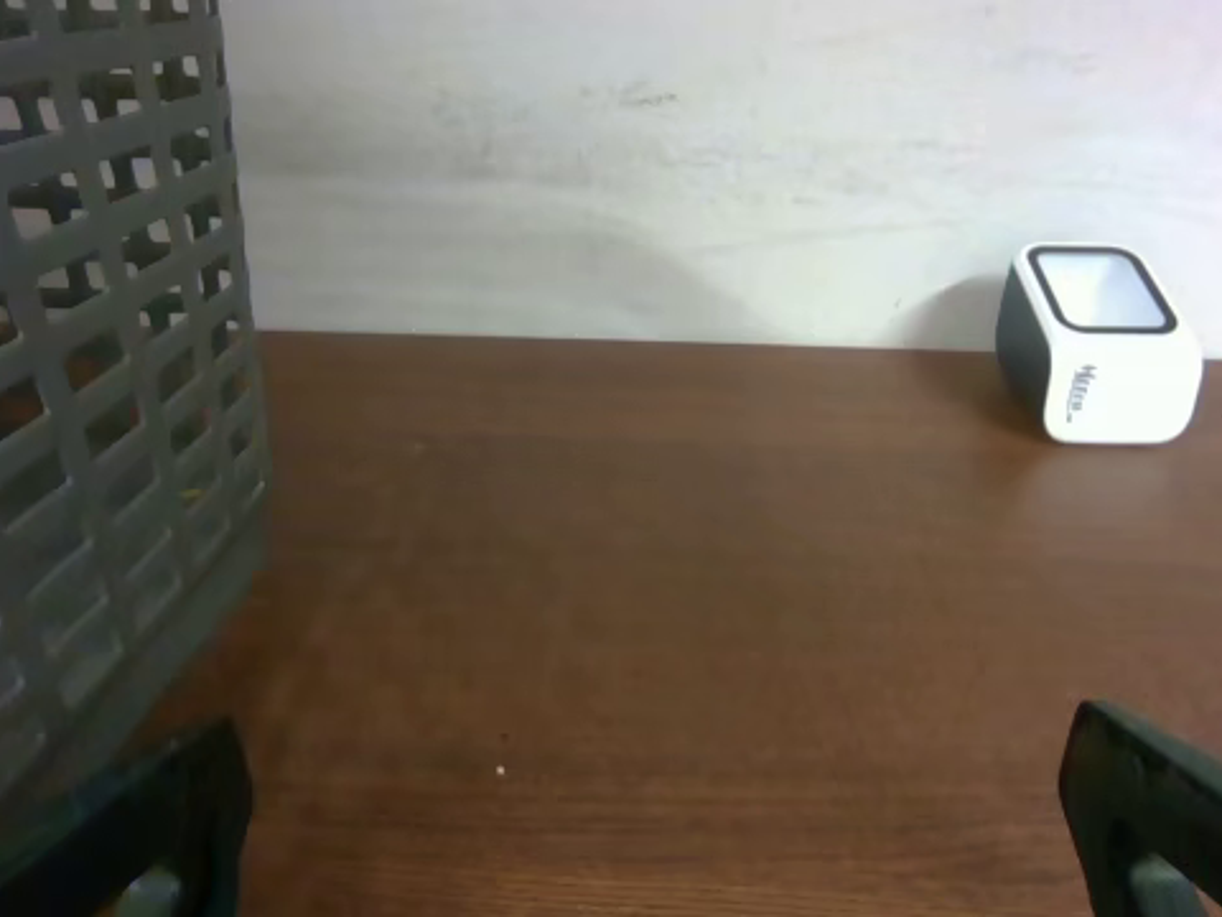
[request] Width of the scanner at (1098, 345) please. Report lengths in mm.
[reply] about 119 mm
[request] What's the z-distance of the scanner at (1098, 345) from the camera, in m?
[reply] about 0.477 m
